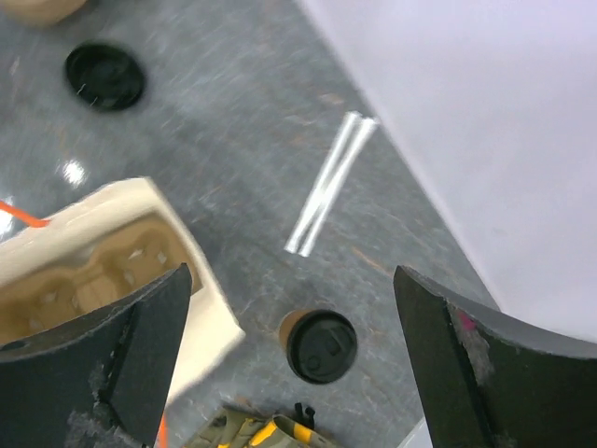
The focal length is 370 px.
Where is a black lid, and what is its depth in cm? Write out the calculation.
Position in the image: (104, 75)
Opposite edges: (76, 48), (132, 103)
Size in pixels = √((132 - 76)² + (103 - 48)²) = 78 px
Physical size ≈ 9.0 cm
Distance from the camera = focal length · physical size / size in pixels = 370 · 9.0 / 78 = 42.7 cm
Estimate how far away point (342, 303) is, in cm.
55.1
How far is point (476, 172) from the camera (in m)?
0.526
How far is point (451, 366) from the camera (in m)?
0.098
